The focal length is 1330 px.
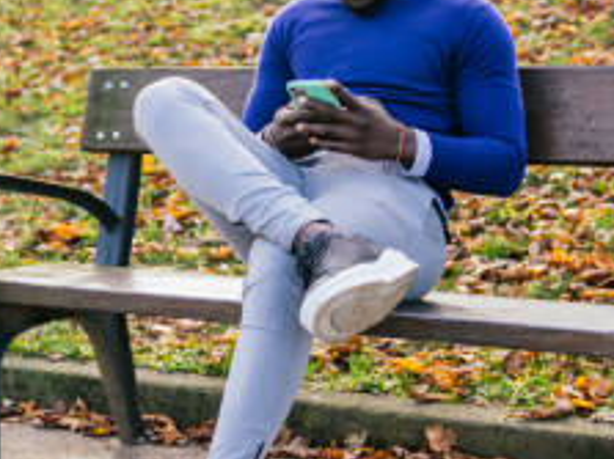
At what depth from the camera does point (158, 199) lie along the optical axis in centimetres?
607

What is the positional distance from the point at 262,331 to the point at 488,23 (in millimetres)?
1076

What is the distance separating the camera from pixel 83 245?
5620 mm

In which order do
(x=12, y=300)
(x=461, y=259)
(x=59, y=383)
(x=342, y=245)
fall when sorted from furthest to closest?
(x=461, y=259)
(x=59, y=383)
(x=12, y=300)
(x=342, y=245)

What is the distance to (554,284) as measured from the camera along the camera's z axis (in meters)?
4.85

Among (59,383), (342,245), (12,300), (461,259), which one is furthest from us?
(461,259)

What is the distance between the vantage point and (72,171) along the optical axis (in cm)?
662

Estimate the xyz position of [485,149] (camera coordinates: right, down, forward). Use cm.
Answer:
(43, -20, 329)

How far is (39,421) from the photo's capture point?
431 centimetres

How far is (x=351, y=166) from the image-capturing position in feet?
10.9

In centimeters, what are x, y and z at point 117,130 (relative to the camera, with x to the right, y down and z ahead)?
(-59, -31, 409)

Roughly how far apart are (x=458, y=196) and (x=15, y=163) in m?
2.37

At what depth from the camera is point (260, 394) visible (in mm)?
2838

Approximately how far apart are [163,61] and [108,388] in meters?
4.51

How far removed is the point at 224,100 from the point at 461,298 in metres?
1.04

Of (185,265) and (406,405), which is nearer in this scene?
(406,405)

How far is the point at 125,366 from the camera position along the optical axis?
4024 mm

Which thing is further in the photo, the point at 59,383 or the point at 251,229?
the point at 59,383

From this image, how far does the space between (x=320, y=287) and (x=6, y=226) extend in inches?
134

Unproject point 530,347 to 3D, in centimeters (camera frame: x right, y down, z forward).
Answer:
(48, 25, 295)

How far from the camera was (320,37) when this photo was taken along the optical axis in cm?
355

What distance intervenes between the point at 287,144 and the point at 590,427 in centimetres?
116

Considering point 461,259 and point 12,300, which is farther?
point 461,259
